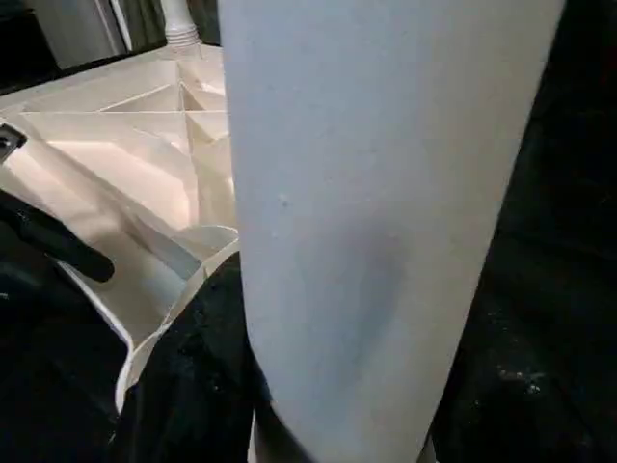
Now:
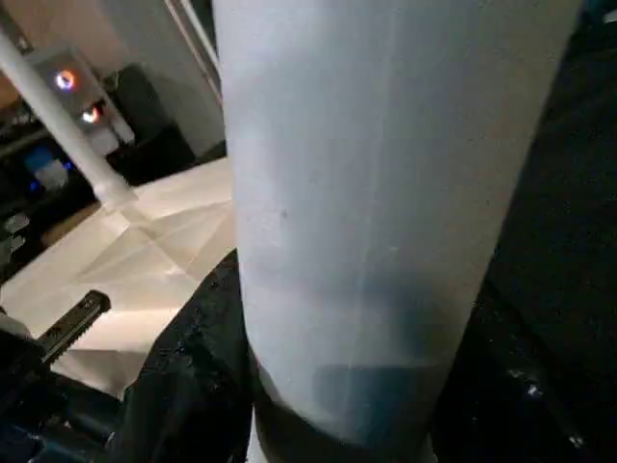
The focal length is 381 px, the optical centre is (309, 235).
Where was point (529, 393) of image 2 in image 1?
on the gripper
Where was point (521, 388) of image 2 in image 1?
on the gripper
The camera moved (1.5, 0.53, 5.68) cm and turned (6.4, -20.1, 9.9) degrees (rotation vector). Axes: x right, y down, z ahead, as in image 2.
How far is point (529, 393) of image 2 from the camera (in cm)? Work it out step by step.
In image 1: it moves with the camera, so can't triangulate
Depth by eye ≈ 6.0 cm
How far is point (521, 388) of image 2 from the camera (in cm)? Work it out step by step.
In image 1: it moves with the camera, so can't triangulate
Depth by eye ≈ 6.1 cm
